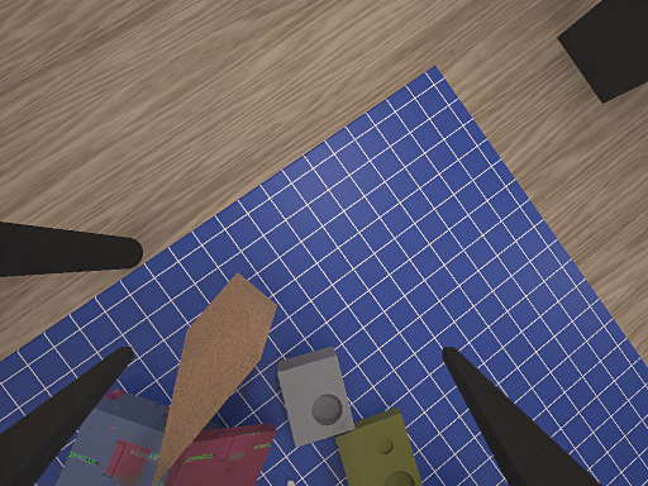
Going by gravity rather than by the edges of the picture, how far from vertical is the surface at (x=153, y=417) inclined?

0 degrees

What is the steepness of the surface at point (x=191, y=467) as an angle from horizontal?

41 degrees

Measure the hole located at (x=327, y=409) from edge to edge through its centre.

0.026 m

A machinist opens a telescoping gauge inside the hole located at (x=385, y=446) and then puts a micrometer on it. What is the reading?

0.014 m

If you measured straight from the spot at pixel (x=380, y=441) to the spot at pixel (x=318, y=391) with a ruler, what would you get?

0.082 m

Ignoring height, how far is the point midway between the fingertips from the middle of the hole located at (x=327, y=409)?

0.099 m

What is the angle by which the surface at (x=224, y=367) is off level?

73 degrees

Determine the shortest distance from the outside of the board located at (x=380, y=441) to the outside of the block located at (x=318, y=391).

0.010 m

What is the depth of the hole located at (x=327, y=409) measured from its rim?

0.010 m

